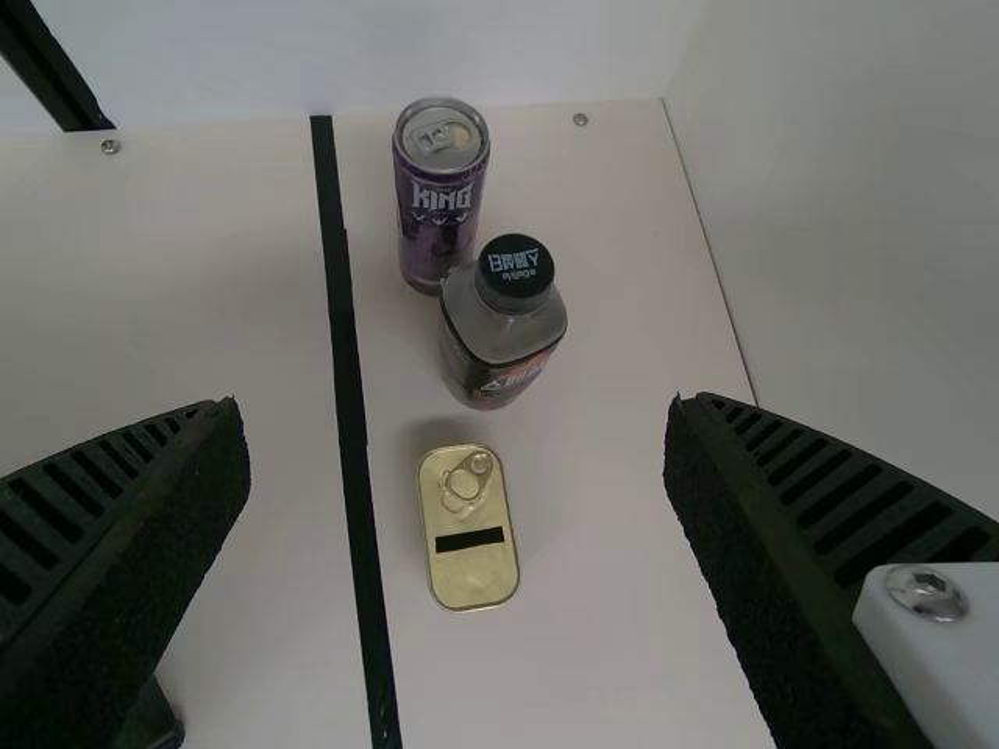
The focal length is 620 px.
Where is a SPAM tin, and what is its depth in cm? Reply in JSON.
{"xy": [469, 526], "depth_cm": 38.3}
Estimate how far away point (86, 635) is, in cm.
6.8
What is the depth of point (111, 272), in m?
0.46
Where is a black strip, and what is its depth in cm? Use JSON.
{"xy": [353, 422], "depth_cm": 44.2}
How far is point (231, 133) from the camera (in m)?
0.51
